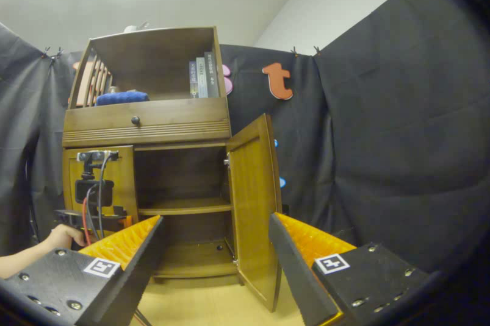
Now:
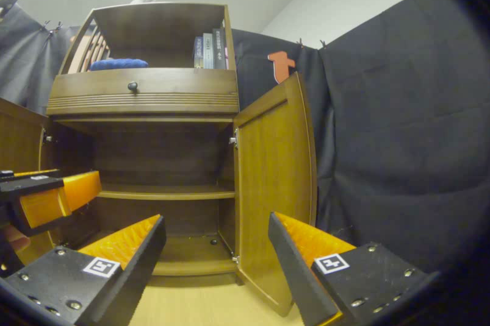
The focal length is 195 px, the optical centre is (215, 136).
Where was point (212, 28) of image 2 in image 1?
[203, 51]
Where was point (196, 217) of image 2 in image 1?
[204, 226]
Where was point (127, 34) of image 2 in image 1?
[126, 61]
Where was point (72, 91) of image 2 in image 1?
[83, 125]
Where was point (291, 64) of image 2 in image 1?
[286, 75]
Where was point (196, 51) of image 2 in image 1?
[191, 76]
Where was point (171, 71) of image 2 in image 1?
[168, 103]
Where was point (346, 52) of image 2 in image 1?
[340, 57]
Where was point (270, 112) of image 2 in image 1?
[249, 143]
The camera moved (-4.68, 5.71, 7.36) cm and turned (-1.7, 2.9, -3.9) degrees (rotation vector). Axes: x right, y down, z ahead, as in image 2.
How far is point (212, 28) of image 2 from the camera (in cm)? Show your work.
Match in image 1: (203, 51)
Lens distortion: too large to triangulate
Estimated depth ≈ 76.9 cm
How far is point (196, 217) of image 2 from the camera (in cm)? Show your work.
Match in image 1: (204, 226)
Lens distortion: too large to triangulate
Estimated depth ≈ 82.2 cm
